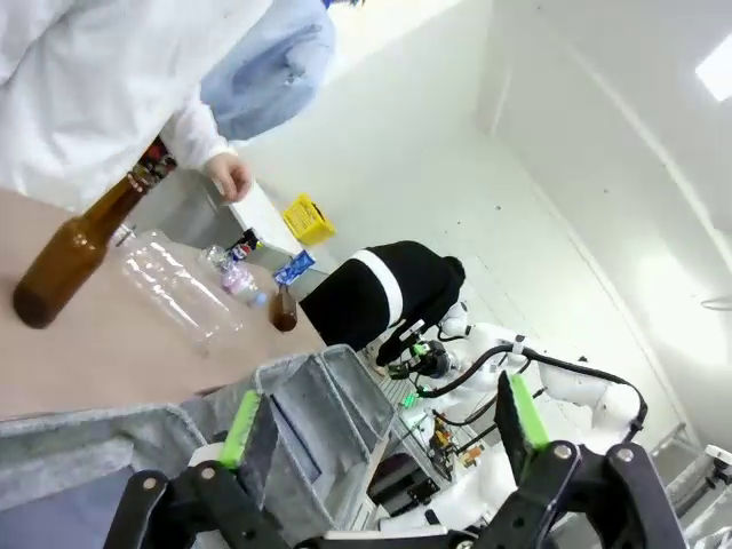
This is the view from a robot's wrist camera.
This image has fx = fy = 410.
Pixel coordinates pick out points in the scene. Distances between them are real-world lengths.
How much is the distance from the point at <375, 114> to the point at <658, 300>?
approx 239.1 cm
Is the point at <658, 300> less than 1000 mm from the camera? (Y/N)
N.
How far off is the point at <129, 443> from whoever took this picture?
Roughly 32.4 cm from the viewpoint.
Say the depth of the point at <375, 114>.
It's roughly 237.8 cm from the lens.
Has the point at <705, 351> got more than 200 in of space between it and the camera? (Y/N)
N.
